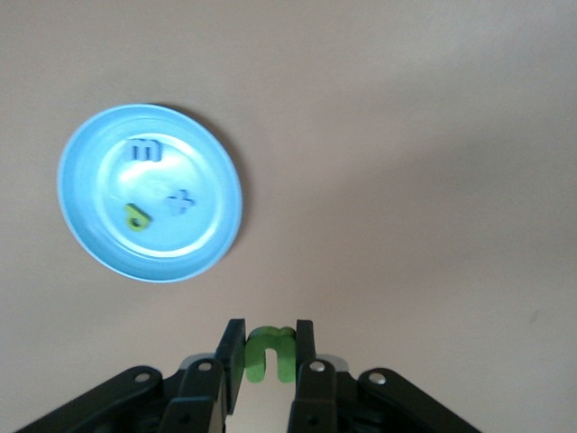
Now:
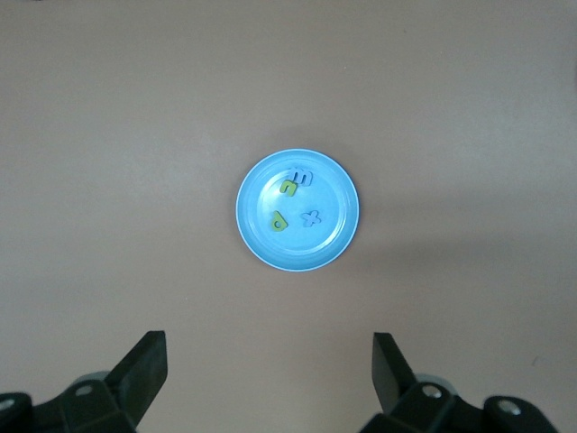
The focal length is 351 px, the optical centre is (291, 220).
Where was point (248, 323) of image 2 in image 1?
[149, 351]
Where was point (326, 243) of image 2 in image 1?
[212, 229]
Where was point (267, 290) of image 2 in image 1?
[157, 308]
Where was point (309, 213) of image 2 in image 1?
[174, 196]
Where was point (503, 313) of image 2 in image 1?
[482, 266]
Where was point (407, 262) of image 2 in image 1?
[333, 230]
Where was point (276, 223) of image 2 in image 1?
[134, 220]
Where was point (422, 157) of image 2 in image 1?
[315, 69]
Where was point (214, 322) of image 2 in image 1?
[107, 359]
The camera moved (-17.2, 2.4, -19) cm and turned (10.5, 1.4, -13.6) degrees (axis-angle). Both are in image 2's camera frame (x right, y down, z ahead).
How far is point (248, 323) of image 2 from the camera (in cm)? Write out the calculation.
Match in image 1: (149, 351)
Lens distortion: small
Corrected for the turn = (149, 351) rotated by (-10.5, -1.4, 13.6) degrees = (89, 389)
Disparity in x = 89 - 248 = -159 px
Pixels from centre = 89 - 291 = -202 px
Depth = (focal length * move right - pixels from centre * move ahead) / disparity = (351 * (-17.2) - (-202) * (-19)) / (-159) = (-6037.2 - 3838) / (-159) = -9875.2 / (-159) = 62.1 cm
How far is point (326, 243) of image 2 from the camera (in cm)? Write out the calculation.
Match in image 1: (212, 229)
Lens distortion: small
Corrected for the turn = (212, 229) rotated by (-10.5, -1.4, 13.6) degrees = (194, 273)
Disparity in x = 194 - 326 = -132 px
Pixels from centre = 194 - 291 = -97 px
Depth = (focal length * move right - pixels from centre * move ahead) / disparity = (351 * (-17.2) - (-97) * (-19)) / (-132) = (-6037.2 - 1843) / (-132) = -7880.2 / (-132) = 59.7 cm
